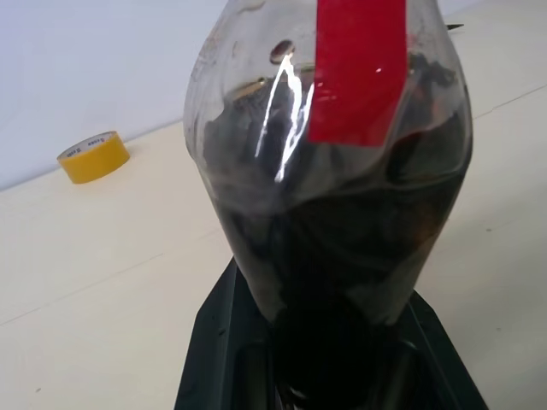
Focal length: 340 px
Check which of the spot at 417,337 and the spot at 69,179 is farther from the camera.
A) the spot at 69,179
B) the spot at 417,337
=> A) the spot at 69,179
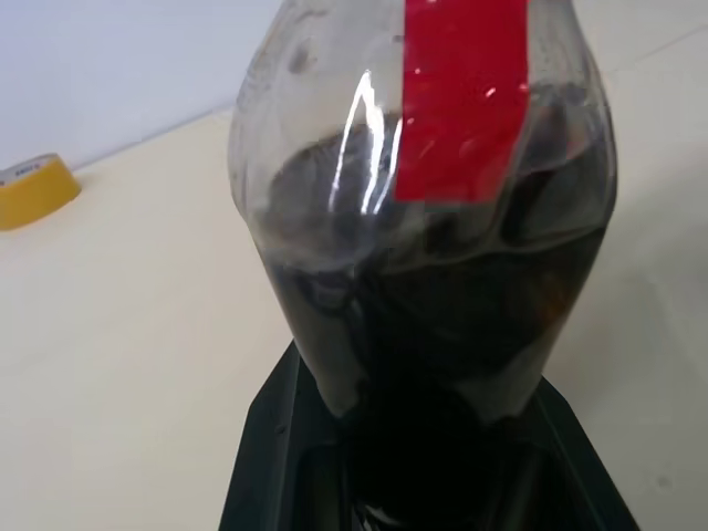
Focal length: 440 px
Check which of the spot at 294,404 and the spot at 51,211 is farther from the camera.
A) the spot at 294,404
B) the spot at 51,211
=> B) the spot at 51,211
